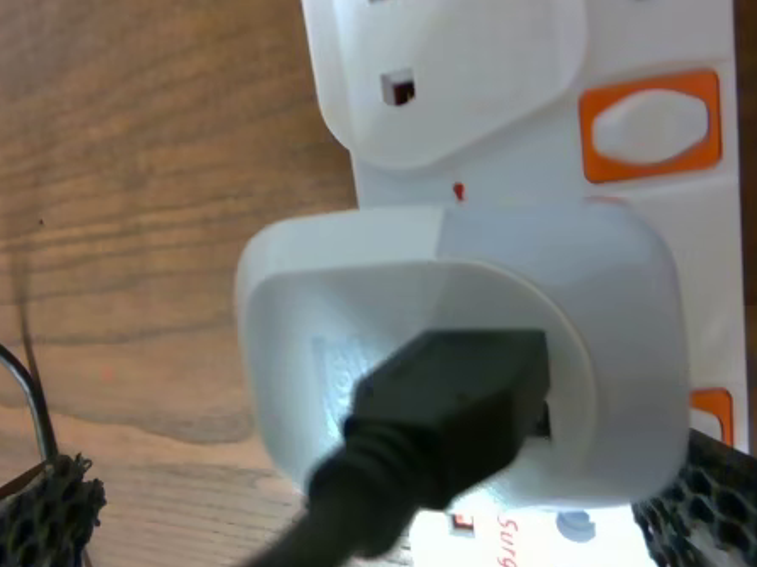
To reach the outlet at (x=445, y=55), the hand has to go right.
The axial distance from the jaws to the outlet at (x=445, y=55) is 0.03 m.
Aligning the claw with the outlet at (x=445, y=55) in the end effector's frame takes 0.02 m to the right and 0.07 m up.
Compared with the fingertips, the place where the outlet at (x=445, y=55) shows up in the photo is higher.
